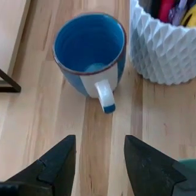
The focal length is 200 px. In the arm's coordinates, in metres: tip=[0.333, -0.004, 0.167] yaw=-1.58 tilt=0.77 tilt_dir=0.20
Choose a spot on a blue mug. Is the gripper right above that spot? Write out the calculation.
Blue mug: at (90, 51)
Where the gripper would land: (117, 173)
Gap right in the image ≈ -0.027 m
Gap up in the image ≈ 0.164 m
Image right, in the arm's axes = (cos(yaw), sin(yaw)) = (cos(-1.58), sin(-1.58)) = (-0.009, -1.000)
Image up, in the arm's axes = (-sin(yaw), cos(yaw)) = (1.000, -0.009)
Move = gap right * image right + gap up * image up = -0.027 * (-0.009, -1.000) + 0.164 * (1.000, -0.009) = (0.164, 0.026) m
New position = tip + move = (0.333, -0.004) + (0.164, 0.026) = (0.497, 0.022) m
Distance to move = sqrt(0.164^2 + 0.026^2) = 0.166 m
Lined up (within 0.02 m)? 0.166 >= 0.02, so no
